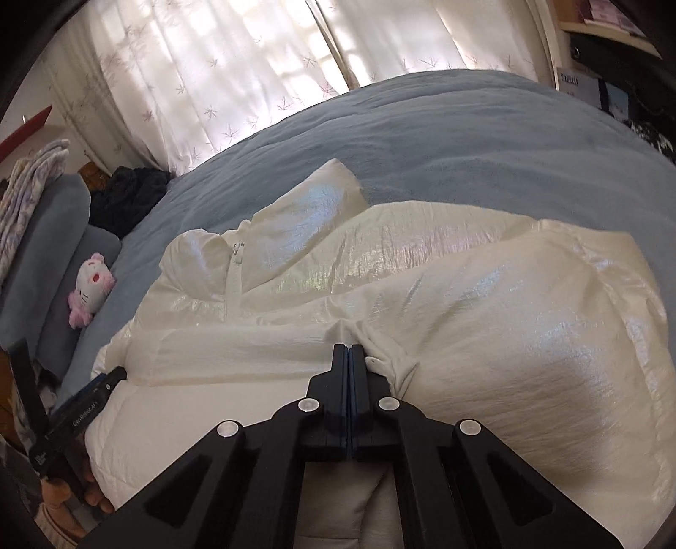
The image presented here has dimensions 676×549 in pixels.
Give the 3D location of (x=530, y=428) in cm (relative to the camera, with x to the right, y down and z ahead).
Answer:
(8.0, 6.2, 7.6)

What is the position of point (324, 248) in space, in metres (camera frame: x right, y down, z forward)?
(-0.012, -0.024, 0.192)

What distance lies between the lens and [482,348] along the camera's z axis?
0.103 meters

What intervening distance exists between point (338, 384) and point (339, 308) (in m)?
0.066

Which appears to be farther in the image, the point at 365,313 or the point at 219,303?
the point at 219,303

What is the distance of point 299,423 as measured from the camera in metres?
0.068

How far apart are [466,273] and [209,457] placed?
137mm

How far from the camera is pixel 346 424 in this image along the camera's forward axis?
7.4cm

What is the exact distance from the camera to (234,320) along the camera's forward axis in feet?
0.618

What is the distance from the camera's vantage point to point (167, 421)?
142 mm

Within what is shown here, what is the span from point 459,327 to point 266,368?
110mm

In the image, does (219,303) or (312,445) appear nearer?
(312,445)

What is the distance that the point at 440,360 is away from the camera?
4.30 inches

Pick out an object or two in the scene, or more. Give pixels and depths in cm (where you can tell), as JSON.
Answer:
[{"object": "jacket", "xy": [423, 296], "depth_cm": 13.1}, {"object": "collar", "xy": [262, 237]}]

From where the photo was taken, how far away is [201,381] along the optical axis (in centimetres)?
15.9

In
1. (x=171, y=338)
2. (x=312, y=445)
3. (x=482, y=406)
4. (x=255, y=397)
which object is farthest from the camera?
(x=171, y=338)

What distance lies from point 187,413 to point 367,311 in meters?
0.143

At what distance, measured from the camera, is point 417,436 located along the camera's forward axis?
0.200 ft
